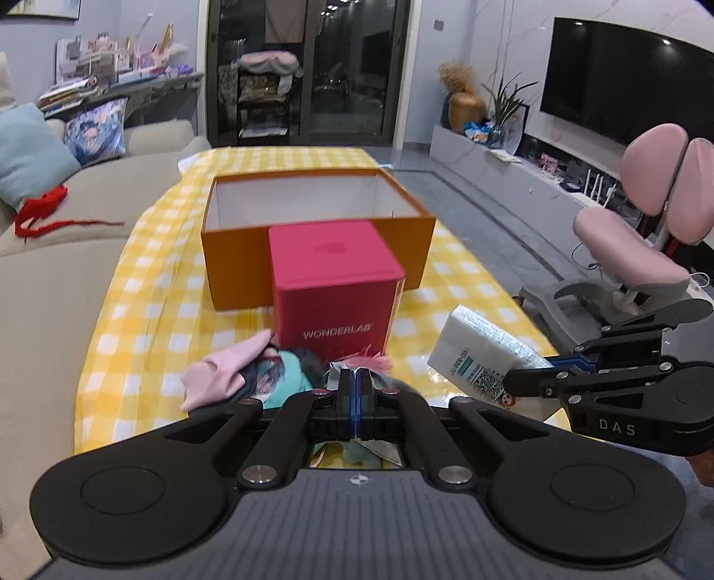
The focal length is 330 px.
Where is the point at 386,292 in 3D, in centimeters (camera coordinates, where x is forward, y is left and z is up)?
(30.7, -2.5, 0.6)

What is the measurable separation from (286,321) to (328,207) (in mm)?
340

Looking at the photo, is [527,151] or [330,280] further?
[527,151]

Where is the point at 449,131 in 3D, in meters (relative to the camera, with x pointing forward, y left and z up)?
(2.363, -0.724, 1.332)

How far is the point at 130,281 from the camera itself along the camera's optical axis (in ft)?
1.401

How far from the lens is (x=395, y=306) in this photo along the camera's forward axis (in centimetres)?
32.3

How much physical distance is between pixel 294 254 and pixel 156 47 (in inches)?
104.66

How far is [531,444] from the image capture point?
0.211 ft

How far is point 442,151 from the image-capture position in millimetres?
2502

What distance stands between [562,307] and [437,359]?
3.921ft

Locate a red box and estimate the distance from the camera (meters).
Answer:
(334, 285), 0.286 meters

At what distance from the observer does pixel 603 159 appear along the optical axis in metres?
1.326

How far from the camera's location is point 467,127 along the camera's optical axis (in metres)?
2.219

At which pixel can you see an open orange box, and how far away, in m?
[242, 265], 0.375 m

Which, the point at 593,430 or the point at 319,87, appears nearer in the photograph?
the point at 593,430

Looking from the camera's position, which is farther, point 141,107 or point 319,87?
point 319,87

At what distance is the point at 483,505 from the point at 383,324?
0.930 ft

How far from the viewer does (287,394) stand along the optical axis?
0.251 metres

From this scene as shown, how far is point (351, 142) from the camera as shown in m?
2.749
